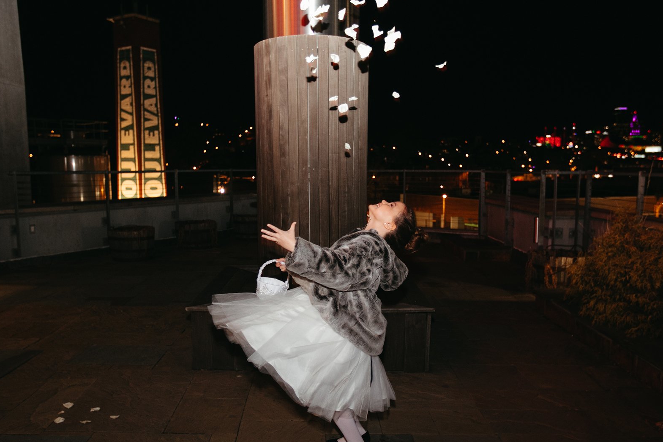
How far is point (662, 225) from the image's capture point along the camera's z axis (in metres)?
6.85

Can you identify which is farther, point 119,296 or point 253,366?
point 119,296

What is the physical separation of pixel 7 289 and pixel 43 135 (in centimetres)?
2546

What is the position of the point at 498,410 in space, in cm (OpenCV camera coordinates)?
(126, 142, 405)

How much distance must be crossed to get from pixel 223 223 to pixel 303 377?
11368 millimetres

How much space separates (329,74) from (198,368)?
2.92 metres

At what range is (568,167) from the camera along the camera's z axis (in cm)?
8037

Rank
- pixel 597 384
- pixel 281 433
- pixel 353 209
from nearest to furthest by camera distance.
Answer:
pixel 281 433
pixel 597 384
pixel 353 209

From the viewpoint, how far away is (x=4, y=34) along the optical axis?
9.48m

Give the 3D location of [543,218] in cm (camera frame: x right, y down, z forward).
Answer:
(370, -4, 955)

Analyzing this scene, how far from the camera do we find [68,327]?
6077 mm

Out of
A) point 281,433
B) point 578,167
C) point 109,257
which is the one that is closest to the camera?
point 281,433

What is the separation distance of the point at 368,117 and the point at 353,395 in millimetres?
3040

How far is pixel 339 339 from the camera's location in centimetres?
312

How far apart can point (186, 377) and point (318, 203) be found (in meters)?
1.96

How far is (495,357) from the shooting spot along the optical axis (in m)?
5.25

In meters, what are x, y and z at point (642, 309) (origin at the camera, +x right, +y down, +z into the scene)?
(2.92, 0.83, 5.10)

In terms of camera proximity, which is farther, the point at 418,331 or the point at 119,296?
the point at 119,296

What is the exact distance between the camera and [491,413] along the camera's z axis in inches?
157

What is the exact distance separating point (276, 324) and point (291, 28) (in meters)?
2.98

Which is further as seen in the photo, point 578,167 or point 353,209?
point 578,167

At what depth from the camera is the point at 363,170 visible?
5.42m

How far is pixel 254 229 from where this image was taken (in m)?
13.0
